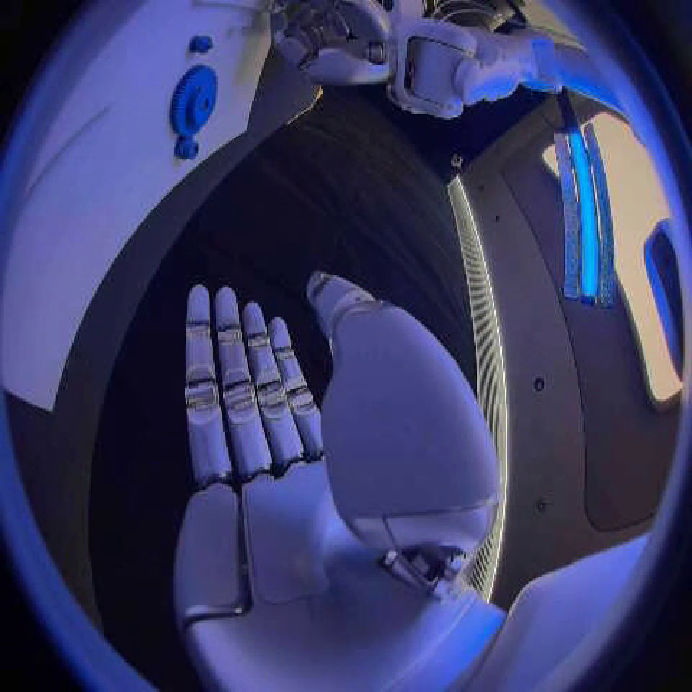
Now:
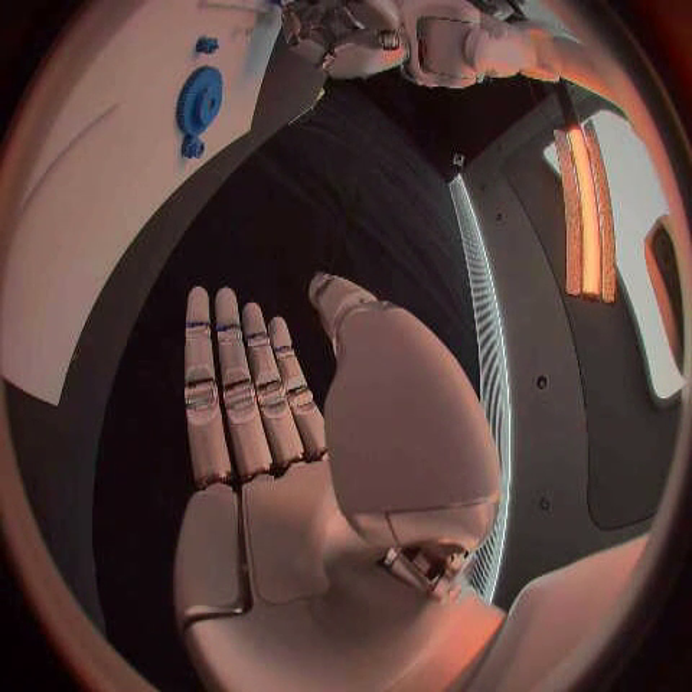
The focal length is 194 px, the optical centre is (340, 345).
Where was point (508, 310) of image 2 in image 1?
[506, 312]
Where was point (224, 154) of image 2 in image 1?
[220, 154]
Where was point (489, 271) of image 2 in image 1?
[486, 271]
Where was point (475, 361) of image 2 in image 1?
[472, 361]
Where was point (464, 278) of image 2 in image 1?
[462, 278]
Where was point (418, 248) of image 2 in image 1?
[416, 249]
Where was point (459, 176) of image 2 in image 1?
[457, 178]
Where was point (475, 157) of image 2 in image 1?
[473, 158]
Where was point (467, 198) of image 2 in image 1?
[466, 199]
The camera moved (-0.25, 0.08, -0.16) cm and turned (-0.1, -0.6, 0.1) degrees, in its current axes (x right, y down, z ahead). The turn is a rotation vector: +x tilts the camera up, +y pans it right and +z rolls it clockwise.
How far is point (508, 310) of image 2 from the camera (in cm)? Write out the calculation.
In image 1: (506, 312)
Lens distortion: too large to triangulate
Estimated depth ≈ 127.4 cm
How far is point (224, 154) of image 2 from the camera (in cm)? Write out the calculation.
In image 1: (220, 154)
Lens distortion: too large to triangulate
Estimated depth ≈ 22.9 cm
